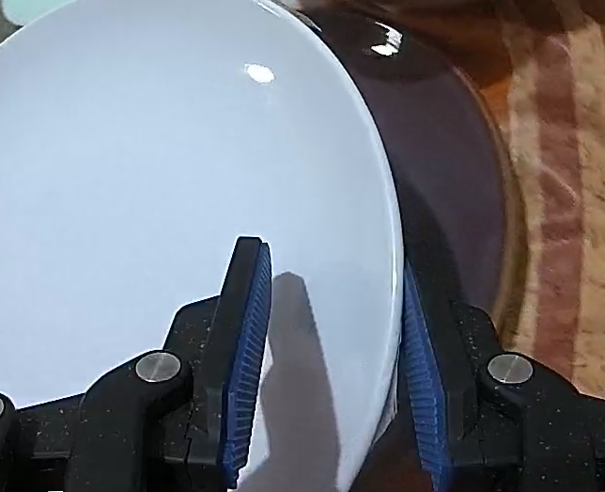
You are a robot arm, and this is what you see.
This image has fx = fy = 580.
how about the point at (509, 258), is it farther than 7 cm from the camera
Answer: Yes.
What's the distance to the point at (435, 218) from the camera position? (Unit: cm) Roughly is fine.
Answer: 16 cm.
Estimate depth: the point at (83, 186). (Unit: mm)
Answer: 171 mm.
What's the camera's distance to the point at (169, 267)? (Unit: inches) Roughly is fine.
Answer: 6 in.
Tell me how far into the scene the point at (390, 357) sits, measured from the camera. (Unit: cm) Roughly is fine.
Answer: 11 cm.
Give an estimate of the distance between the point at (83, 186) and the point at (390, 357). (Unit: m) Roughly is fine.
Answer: 0.11 m.
